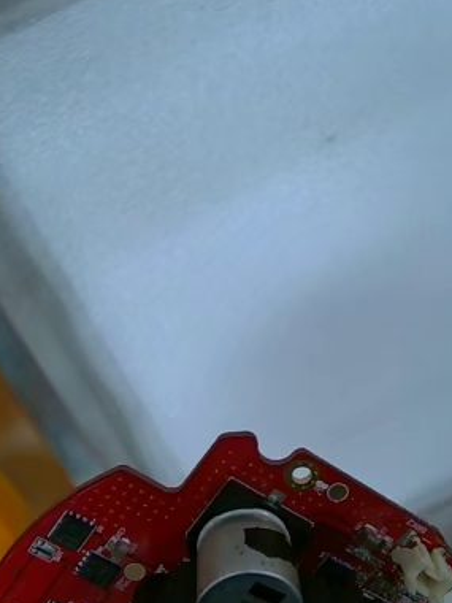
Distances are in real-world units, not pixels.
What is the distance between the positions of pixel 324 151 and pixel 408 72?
0.04 meters

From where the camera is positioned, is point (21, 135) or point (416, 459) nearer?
point (21, 135)

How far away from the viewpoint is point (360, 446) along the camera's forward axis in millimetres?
235

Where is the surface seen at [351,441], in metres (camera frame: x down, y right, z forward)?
(0.053, 0.047, 0.234)

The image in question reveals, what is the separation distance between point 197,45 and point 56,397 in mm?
113

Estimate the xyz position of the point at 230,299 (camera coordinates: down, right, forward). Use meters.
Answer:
(-0.001, 0.002, 0.212)

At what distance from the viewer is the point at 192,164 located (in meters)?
0.20

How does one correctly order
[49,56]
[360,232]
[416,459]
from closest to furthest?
[49,56] → [360,232] → [416,459]

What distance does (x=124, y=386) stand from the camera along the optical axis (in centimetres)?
21.8

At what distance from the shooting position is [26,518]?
0.23 metres

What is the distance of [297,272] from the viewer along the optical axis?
0.691 ft

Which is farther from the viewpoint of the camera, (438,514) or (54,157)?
(438,514)

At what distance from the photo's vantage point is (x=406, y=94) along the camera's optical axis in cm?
19.5

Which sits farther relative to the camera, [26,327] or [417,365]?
[417,365]

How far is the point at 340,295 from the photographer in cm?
21.4

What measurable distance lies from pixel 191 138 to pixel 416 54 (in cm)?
7.5

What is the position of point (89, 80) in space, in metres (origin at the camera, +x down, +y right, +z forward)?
(-0.065, -0.040, 0.186)

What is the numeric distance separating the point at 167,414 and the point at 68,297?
2.15 inches

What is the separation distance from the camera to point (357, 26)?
0.614 ft

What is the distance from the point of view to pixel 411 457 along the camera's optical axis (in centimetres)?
23.9

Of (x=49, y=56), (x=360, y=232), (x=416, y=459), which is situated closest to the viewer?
(x=49, y=56)

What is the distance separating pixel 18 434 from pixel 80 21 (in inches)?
5.49

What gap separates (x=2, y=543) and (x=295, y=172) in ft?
0.55
